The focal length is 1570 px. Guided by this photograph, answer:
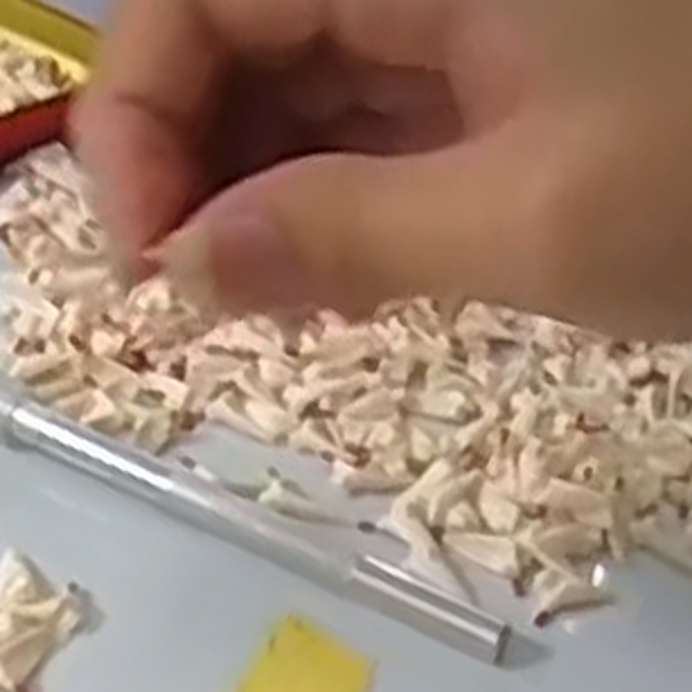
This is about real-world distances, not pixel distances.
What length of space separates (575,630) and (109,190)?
124mm

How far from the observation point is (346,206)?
213 millimetres

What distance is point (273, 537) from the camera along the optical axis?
0.288 metres

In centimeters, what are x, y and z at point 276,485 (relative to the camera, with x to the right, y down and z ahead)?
(-1.3, 2.7, 30.3)

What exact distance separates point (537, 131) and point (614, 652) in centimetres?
11.9

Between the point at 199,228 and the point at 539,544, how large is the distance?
0.372ft

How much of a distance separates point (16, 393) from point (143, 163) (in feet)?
0.354

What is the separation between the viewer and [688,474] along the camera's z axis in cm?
32.7

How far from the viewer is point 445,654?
0.274 metres

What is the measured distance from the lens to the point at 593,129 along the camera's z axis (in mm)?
195

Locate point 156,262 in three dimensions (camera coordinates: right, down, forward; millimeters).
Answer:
(-25, -11, 215)

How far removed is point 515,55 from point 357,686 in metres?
0.117

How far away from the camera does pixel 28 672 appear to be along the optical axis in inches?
10.15

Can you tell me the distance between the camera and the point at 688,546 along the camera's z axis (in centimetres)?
30.4

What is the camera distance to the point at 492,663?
0.273 metres

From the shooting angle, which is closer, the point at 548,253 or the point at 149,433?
the point at 548,253

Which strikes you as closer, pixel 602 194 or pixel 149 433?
pixel 602 194

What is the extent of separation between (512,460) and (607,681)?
5.8cm

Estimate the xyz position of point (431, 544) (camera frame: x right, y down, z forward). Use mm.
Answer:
(16, 38, 295)

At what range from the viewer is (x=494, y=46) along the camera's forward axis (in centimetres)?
20.0
